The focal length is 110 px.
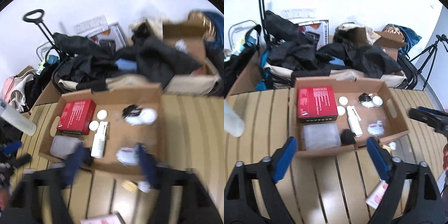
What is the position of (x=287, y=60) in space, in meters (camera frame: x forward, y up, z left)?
(0.393, 0.227, 0.212)

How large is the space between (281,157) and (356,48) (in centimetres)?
66.0

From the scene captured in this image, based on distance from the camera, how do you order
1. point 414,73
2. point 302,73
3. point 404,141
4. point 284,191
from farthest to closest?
1. point 414,73
2. point 302,73
3. point 404,141
4. point 284,191

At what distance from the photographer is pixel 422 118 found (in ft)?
0.444

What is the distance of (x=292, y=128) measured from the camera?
21.7 centimetres

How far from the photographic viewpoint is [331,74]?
0.411 m

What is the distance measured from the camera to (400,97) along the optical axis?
438 mm

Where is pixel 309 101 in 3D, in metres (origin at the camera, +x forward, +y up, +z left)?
(0.283, 0.029, 0.073)

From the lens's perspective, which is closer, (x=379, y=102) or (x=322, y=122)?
(x=322, y=122)

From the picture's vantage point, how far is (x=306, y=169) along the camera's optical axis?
22.6 centimetres

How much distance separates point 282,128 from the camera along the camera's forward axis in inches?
10.52

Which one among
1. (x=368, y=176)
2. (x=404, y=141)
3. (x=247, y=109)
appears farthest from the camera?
(x=404, y=141)

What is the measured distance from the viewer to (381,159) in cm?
7.8

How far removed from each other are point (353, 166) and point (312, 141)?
0.427 feet

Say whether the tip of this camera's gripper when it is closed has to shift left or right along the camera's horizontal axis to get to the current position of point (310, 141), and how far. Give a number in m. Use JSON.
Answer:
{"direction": "left", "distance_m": 0.051}

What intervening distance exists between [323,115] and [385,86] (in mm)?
246

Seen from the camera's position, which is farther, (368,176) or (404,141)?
(404,141)

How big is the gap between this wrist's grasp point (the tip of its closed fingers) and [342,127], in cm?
17.3

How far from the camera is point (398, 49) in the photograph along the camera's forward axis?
0.488 m

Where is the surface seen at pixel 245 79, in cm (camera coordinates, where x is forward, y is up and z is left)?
(36.0, 15.5, 44.4)

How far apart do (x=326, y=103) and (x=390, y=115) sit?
0.744ft

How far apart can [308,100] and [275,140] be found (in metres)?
0.146

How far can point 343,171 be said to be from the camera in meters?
0.240

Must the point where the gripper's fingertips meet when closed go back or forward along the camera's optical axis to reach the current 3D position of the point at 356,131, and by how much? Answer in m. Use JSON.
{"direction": "forward", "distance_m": 0.149}

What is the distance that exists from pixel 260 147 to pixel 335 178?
21.4cm

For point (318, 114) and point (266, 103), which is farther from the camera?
point (266, 103)

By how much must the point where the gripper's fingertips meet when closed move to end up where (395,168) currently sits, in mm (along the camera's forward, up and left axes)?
(-67, -12, -52)
